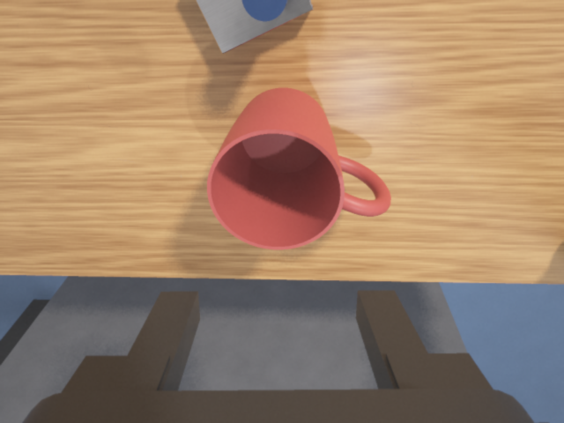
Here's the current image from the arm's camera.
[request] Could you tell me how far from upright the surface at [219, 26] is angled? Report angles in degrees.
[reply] 90
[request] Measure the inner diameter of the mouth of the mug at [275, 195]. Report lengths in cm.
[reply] 7
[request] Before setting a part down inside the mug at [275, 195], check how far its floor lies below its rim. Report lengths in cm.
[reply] 9
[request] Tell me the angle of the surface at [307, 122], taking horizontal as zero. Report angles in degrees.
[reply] 89
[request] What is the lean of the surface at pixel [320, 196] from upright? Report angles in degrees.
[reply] 2
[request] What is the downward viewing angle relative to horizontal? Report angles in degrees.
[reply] 58
